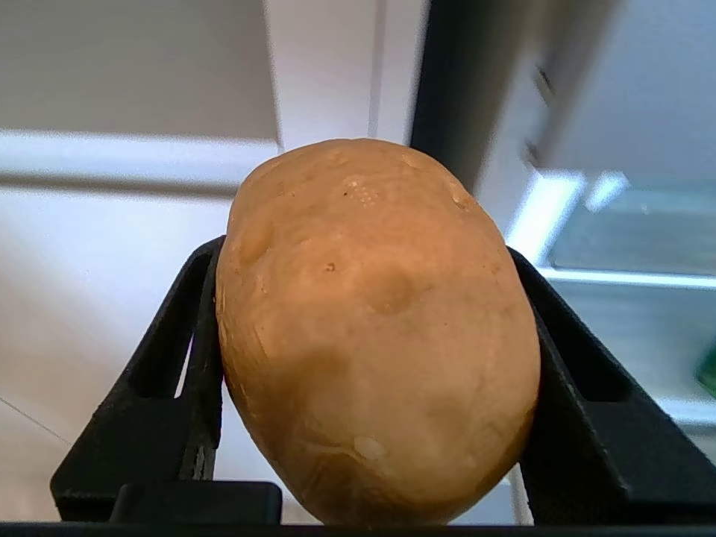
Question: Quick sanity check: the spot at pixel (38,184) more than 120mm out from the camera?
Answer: Yes.

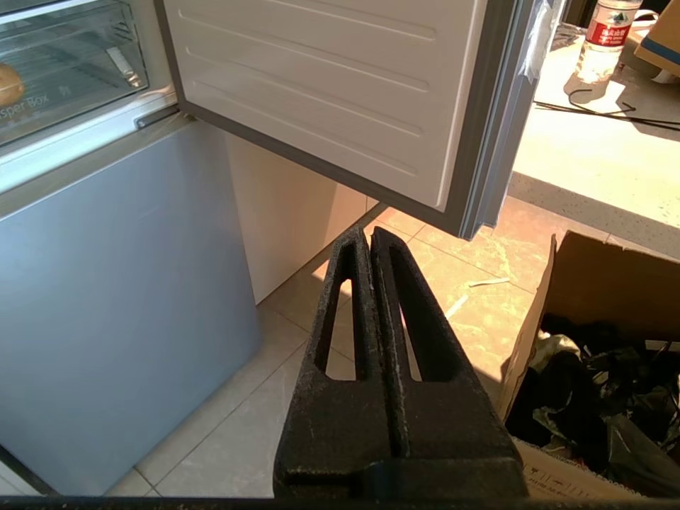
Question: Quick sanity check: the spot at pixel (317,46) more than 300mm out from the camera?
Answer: Yes.

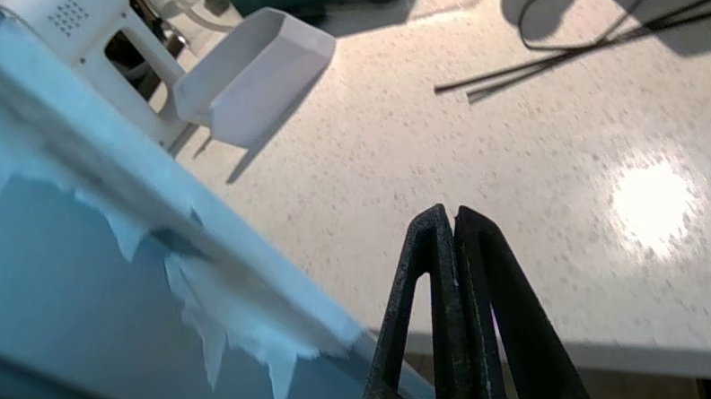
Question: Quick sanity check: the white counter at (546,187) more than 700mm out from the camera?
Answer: No.

